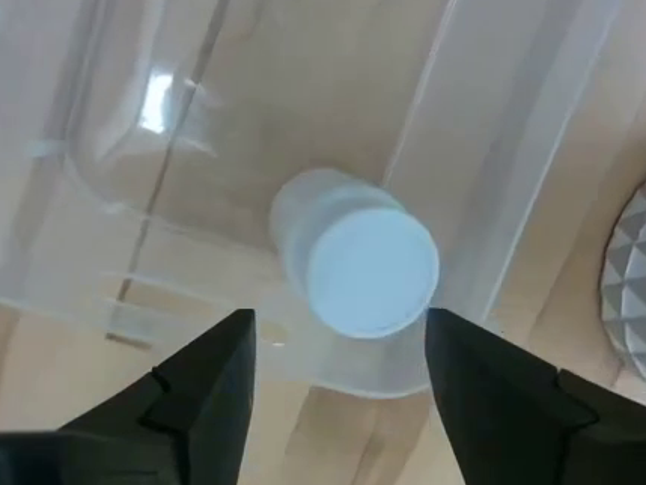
Which is nearer to the camera, would you say: the spot at pixel (461, 309) or the spot at pixel (207, 115)?

the spot at pixel (207, 115)

Which is nearer to the camera, would you say: the spot at pixel (130, 94) or the spot at pixel (539, 131)?

the spot at pixel (130, 94)

Depth of the spot at pixel (585, 241) from the viewer, in cm?

22.0 cm

